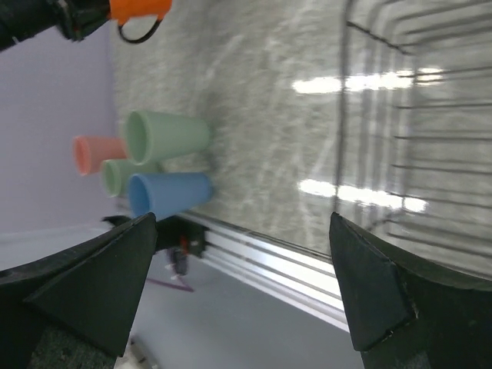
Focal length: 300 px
Compared with the jaws, the pale green cup at (154, 136) is further to the left in the image.
Out of the blue cup at (164, 195) and the dish rack at (413, 180), the one positioned farther from the gripper's fingertips is the blue cup.
For the blue cup at (164, 195) versus the pale green cup at (154, 136) in the camera frame, the vertical direction is down.
